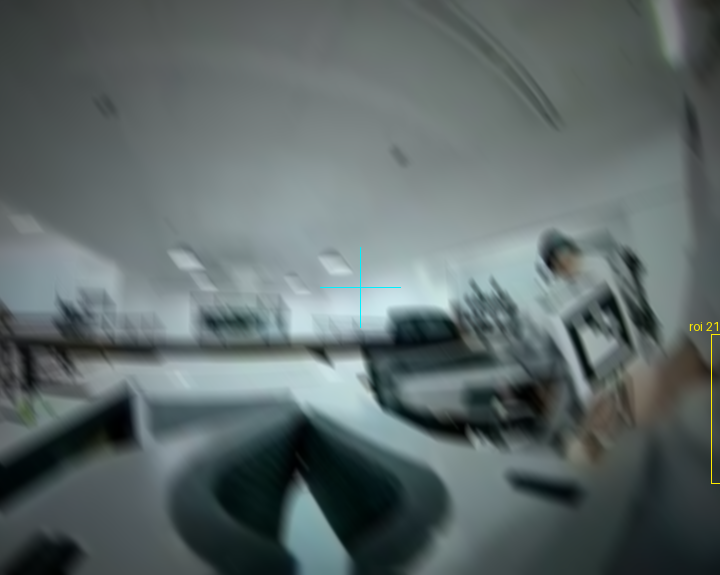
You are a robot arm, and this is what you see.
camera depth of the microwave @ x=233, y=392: 0.34 metres
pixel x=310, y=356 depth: 0.62 metres
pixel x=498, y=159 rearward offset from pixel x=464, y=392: 2.83 metres
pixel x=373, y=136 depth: 2.85 metres
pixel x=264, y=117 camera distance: 2.25 metres
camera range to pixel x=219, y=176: 2.96 metres
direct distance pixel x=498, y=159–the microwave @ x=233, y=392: 4.00 metres
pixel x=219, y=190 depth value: 3.23 metres
